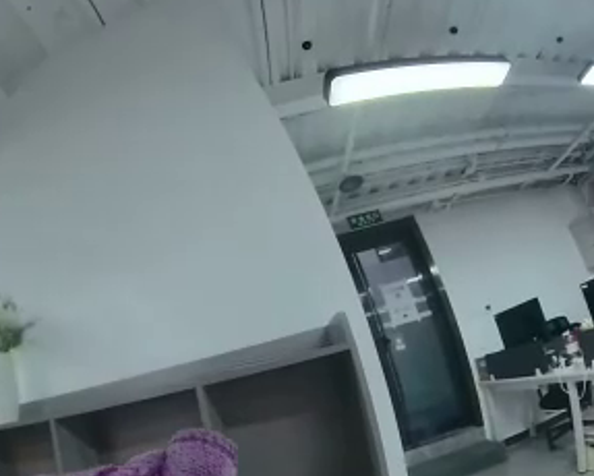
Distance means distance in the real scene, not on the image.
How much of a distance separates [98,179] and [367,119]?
83.85 inches

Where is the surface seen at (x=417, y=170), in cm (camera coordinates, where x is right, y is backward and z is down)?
(120.5, -340.5, -69.1)

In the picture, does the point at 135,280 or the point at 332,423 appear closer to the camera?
the point at 332,423

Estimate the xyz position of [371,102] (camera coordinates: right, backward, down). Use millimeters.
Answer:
(548, -2371, -951)

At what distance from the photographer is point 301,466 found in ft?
1.63

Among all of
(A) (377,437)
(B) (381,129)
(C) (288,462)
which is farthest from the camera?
(B) (381,129)

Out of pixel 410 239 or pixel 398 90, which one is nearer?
pixel 398 90

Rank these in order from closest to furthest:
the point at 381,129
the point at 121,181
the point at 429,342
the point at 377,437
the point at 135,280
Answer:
1. the point at 377,437
2. the point at 135,280
3. the point at 121,181
4. the point at 381,129
5. the point at 429,342

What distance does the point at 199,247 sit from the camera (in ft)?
2.26

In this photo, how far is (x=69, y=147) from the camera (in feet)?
2.74

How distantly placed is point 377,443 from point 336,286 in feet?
1.06

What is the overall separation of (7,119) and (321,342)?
1.42 m

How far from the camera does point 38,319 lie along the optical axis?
0.58 metres

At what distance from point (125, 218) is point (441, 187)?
360.1cm

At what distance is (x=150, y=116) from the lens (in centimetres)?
88.1

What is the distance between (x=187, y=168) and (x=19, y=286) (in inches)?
22.07

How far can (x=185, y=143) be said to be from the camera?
0.83 meters

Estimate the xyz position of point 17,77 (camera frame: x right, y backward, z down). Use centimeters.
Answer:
(-115.3, -107.5, -86.2)

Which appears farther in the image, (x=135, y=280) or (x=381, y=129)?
(x=381, y=129)

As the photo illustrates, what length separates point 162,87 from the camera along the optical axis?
3.093 ft

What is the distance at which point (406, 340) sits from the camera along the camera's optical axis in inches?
129.89

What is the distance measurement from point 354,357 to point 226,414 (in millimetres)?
270

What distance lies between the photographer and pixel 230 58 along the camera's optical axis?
3.303ft
